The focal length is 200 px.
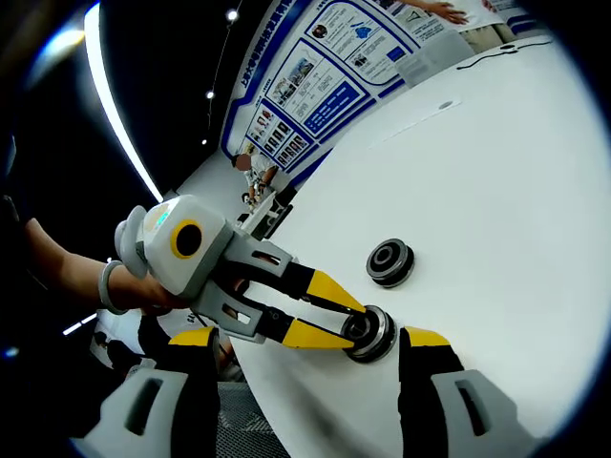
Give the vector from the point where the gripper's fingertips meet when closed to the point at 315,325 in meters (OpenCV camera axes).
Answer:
(0.000, -0.002, 0.001)

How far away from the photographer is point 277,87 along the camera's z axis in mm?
2156

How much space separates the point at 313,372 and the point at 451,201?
0.207 meters

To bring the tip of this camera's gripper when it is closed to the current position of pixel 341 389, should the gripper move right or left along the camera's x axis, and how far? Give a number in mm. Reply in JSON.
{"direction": "right", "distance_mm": 20}

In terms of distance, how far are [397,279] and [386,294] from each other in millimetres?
18

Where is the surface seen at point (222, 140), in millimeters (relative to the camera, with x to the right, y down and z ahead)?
(-1897, -2094, 3806)

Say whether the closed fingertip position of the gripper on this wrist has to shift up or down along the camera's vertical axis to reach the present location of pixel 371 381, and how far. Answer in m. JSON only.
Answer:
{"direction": "down", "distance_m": 0.039}

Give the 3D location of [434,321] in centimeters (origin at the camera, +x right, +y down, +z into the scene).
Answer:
(8.3, 5.6, 10.7)

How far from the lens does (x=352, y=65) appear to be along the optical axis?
151.1cm

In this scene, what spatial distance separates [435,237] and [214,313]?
0.638ft

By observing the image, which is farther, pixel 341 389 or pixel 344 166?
pixel 344 166

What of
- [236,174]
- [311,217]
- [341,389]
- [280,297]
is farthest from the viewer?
[236,174]

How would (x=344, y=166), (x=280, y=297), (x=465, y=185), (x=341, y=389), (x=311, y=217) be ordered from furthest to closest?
(x=344, y=166), (x=311, y=217), (x=280, y=297), (x=465, y=185), (x=341, y=389)

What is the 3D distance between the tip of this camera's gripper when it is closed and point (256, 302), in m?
0.049

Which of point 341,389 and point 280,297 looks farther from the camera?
point 280,297

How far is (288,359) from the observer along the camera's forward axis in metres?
0.190

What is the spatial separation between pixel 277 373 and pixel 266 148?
372.1 centimetres

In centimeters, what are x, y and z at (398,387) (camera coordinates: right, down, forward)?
(5.6, 9.5, 9.1)

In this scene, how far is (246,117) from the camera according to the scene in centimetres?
292.0

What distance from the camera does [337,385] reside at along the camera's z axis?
125mm

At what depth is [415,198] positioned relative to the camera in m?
0.211

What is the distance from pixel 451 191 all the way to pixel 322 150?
9.640 feet

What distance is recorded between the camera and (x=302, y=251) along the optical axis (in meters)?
0.377

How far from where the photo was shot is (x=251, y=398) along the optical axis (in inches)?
7.41

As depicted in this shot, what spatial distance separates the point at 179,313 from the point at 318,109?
258.4 cm

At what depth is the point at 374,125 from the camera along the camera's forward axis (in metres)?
0.661
